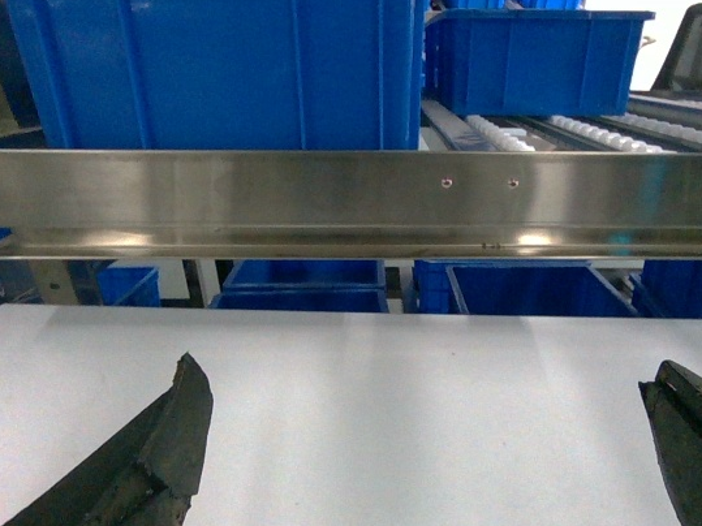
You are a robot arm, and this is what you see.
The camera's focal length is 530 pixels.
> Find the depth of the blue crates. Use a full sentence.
By my estimate, the blue crates are 426 mm from the camera.
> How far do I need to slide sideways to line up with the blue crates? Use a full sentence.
The left/right displacement of the blue crates relative to the tool tip is 142 mm left.
